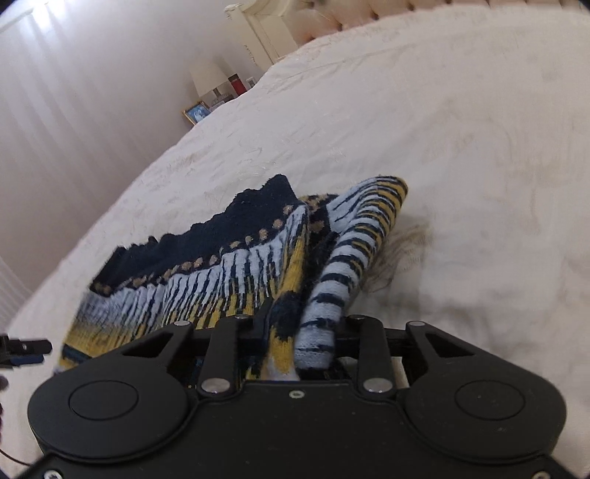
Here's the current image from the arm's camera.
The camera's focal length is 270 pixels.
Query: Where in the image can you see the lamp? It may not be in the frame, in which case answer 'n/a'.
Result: (208, 79)
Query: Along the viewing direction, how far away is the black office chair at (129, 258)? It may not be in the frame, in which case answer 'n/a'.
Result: n/a
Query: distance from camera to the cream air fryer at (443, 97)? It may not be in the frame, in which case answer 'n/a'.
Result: n/a
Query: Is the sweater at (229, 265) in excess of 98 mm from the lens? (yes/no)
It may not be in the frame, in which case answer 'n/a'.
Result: yes
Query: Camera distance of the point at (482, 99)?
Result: Roughly 231 mm.
